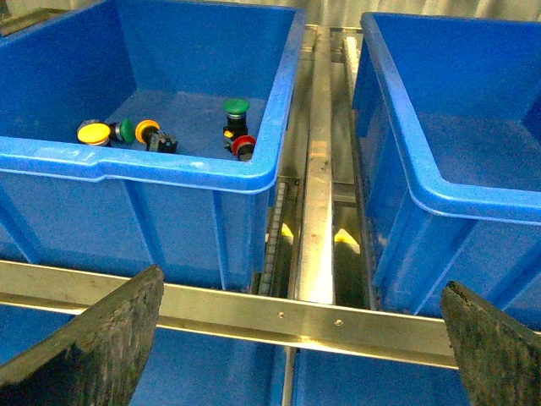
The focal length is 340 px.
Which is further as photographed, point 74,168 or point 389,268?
point 389,268

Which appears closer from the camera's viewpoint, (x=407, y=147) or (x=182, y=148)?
(x=407, y=147)

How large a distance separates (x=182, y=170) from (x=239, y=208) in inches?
2.11

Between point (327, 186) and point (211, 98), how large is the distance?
1.237 ft

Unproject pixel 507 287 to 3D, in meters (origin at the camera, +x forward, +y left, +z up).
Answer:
(0.273, -0.194, -0.065)

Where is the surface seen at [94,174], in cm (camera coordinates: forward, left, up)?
(22.9, 12.0, 2.2)

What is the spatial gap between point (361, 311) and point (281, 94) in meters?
0.212

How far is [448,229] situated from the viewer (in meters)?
0.236

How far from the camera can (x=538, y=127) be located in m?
0.596

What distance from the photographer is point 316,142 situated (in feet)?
1.577

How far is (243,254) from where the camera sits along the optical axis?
11.83 inches

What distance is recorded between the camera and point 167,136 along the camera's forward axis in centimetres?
53.3

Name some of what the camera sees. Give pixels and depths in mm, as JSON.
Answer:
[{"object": "yellow-capped button", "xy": [94, 132], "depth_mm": 478}, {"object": "blue bin", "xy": [170, 173], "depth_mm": 225}, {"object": "red-capped button", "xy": [243, 146], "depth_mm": 516}, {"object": "green-capped button", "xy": [235, 109], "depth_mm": 546}]

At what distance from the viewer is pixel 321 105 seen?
53.8 centimetres

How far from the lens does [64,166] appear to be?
226mm

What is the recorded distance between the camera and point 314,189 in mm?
409

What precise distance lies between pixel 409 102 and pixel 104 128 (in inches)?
16.19

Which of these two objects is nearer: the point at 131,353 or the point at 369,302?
the point at 131,353
